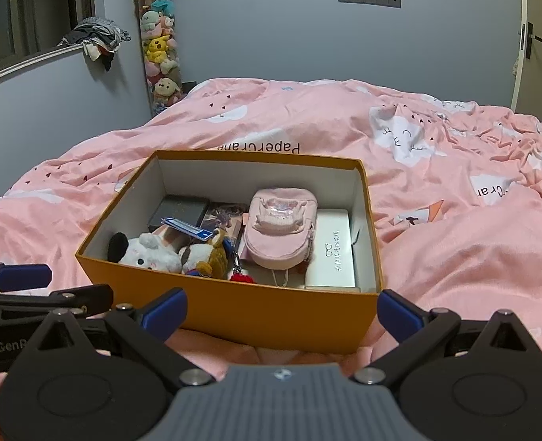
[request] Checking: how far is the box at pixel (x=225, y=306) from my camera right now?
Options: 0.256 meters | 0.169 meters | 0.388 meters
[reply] 0.256 meters
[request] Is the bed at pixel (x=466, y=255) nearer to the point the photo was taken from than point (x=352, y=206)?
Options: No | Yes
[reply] Yes
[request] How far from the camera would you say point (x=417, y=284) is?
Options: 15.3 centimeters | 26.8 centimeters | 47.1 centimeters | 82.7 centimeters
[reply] 26.8 centimeters
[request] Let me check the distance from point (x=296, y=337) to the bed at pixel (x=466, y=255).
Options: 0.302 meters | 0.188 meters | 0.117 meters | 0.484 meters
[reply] 0.188 meters
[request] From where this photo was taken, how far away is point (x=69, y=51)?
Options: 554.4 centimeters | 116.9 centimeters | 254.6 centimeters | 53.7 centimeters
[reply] 116.9 centimeters
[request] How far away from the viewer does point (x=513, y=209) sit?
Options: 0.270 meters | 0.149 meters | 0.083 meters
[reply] 0.270 meters
